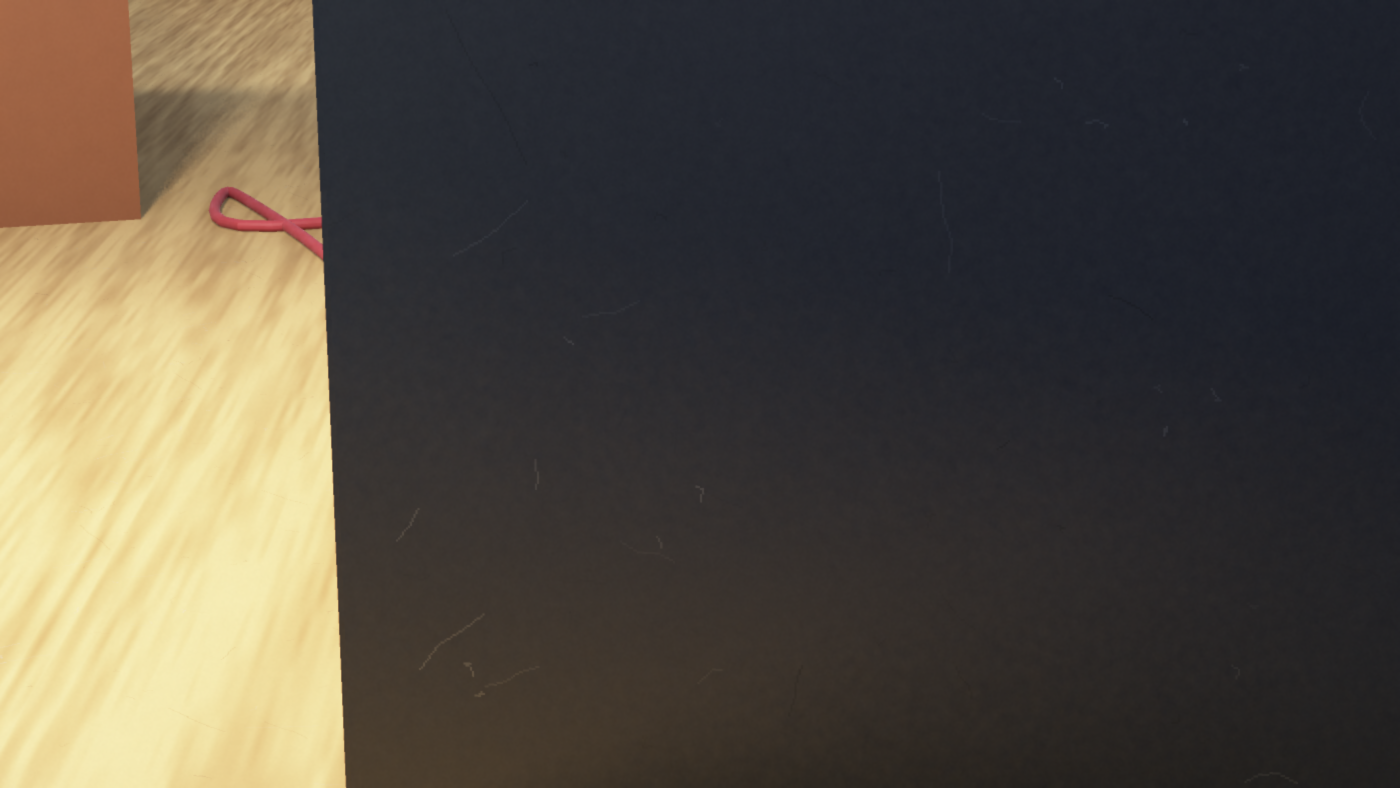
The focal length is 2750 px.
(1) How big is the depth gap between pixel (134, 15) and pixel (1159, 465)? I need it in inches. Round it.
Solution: 51
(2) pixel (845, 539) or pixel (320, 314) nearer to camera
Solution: pixel (845, 539)
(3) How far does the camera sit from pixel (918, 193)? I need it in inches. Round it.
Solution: 17
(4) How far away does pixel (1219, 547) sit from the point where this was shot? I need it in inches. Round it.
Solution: 17
